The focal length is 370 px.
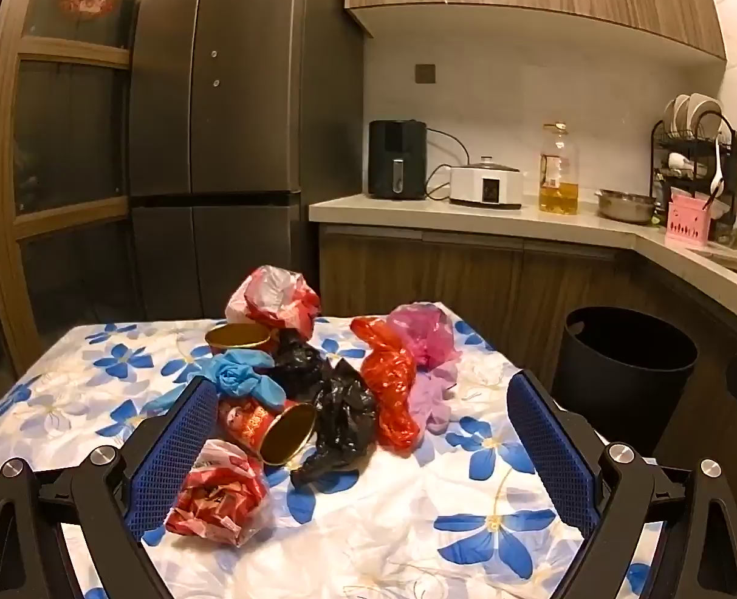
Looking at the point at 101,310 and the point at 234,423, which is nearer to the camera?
the point at 234,423

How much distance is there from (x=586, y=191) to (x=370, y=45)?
1.13m

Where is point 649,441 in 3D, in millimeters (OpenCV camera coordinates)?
(387, 203, 374)

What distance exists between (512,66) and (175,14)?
1320 millimetres

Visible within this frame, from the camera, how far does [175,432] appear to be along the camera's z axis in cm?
8.3

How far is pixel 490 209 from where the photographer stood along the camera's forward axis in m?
1.11

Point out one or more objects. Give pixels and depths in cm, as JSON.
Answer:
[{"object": "blue-flower cloth", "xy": [367, 547], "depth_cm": 24.4}, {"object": "pink bag", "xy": [425, 338], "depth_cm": 50.1}, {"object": "red-white crumpled bag", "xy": [219, 496], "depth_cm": 22.6}, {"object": "dark fridge", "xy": [240, 104], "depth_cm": 89.9}, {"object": "blue glove", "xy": [240, 374], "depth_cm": 32.7}, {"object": "red bag", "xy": [392, 389], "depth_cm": 36.2}]

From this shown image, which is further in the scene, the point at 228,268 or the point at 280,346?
the point at 228,268

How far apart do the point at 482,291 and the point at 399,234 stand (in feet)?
0.96

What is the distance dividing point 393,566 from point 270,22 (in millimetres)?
1160

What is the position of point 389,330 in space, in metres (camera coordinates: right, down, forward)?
(0.023, 0.033, 0.403)

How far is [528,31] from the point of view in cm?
107.3

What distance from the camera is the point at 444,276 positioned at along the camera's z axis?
1.05 metres

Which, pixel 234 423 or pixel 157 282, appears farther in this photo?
pixel 157 282

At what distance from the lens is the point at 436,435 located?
369 mm

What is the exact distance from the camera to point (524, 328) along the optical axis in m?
1.03

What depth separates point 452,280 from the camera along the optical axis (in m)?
1.05

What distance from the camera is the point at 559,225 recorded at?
89.9 cm
